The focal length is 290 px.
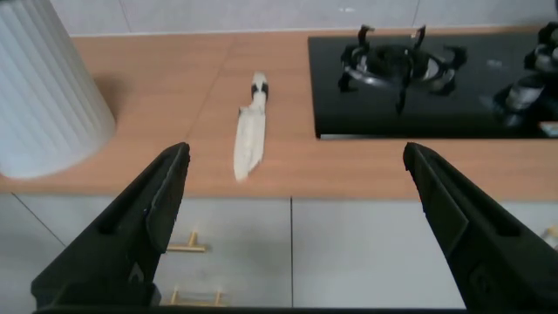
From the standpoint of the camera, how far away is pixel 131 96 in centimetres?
51.3

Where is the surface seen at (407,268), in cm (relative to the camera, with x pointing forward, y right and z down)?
(47.6, 22.5, 19.3)

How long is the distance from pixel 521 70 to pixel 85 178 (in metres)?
0.775

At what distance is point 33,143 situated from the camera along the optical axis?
1.177ft

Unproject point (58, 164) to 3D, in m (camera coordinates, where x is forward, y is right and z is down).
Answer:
(0.387, -0.293, 0.015)

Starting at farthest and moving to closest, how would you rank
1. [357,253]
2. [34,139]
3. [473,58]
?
[473,58], [357,253], [34,139]

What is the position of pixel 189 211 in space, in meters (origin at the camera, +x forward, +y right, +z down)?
(0.420, -0.125, 0.085)

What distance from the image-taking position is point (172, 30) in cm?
82.8

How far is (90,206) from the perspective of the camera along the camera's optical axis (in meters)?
0.441

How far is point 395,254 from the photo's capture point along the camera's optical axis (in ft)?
1.467

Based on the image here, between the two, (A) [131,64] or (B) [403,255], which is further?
(A) [131,64]

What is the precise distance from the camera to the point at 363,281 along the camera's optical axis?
521 millimetres

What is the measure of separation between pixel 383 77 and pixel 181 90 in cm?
37.4

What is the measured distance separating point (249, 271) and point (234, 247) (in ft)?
0.286

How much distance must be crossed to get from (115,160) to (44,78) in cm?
12.6

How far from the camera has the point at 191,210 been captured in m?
0.418

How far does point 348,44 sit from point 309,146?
348 mm

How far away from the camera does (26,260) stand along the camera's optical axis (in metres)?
0.589

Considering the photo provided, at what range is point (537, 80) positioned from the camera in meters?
0.452

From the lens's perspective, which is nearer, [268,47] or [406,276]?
[406,276]

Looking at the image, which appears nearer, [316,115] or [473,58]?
[316,115]

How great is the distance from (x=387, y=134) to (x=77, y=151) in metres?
0.444

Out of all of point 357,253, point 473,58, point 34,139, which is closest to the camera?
point 34,139
